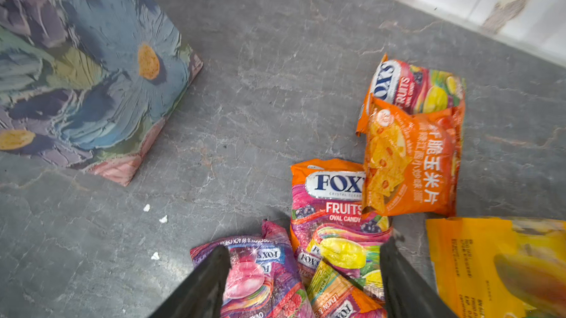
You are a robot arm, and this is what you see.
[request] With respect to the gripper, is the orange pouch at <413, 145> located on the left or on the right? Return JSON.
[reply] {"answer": "right"}
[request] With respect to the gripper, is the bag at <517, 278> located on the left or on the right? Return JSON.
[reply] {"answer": "right"}
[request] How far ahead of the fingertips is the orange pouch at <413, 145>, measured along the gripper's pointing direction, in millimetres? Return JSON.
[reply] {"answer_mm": 154}
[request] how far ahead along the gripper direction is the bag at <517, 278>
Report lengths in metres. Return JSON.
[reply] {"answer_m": 0.061}
